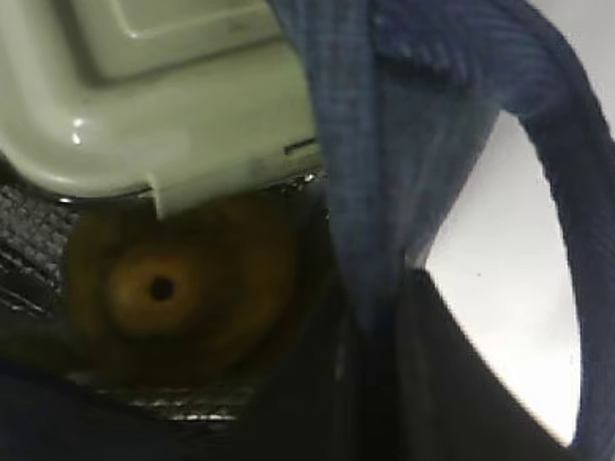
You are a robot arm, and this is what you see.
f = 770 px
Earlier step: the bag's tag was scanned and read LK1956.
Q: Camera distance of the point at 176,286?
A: 20.1cm
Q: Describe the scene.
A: A pale green plastic object with rounded corners sits at the upper left, next to a dark blue fabric strap or edge that loops down the right side. Below the green object is a blurry, round, yellow-brown item with a dark spot in its middle, lying in shadow on a shiny, textured dark surface. A plain white surface shows at the right.
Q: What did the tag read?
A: The tag read LK1956.
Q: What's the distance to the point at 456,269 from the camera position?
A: 27.5cm
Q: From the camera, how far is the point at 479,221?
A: 27.0cm
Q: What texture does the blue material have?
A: It has a woven fabric texture with fine ribbed lines in places.
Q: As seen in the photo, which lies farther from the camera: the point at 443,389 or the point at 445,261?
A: the point at 445,261
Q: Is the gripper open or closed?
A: No gripper can be clearly made out in this view, so I can't tell whether it is open or closed.
